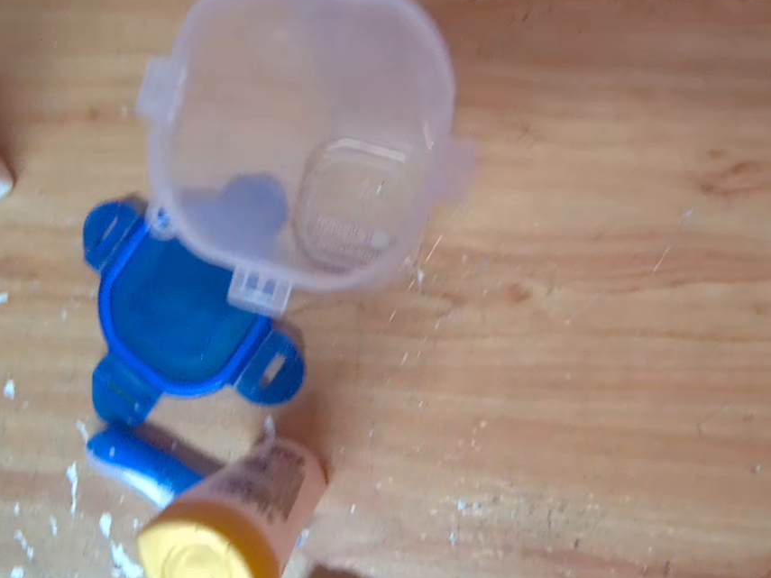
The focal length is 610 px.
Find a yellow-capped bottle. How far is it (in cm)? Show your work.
Position in the image: (217, 545)
Endpoints: (199, 483), (281, 575)
Span in pixels = √((281 - 199)² + (575 - 483)²) = 123 px
Physical span ≈ 3.7 cm
Distance = focal length × physical span / span in pixels = 610 × 3.7 / 123 = 18.3 cm
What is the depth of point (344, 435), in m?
0.288
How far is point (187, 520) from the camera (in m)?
0.176
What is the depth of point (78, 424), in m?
0.301
